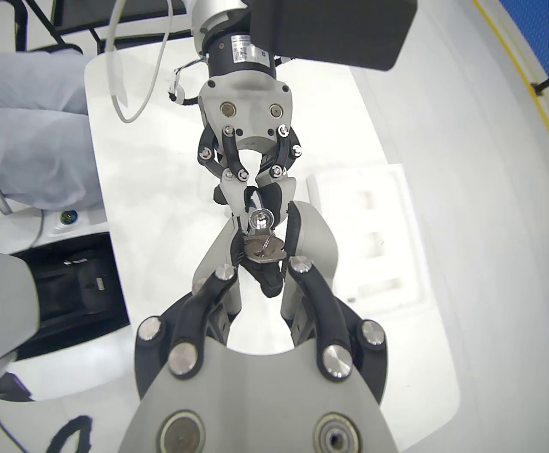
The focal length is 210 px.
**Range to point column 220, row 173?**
165mm

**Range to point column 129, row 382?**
845mm

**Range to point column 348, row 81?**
485mm

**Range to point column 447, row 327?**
1070mm

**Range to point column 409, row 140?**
1249mm

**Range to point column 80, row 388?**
538mm

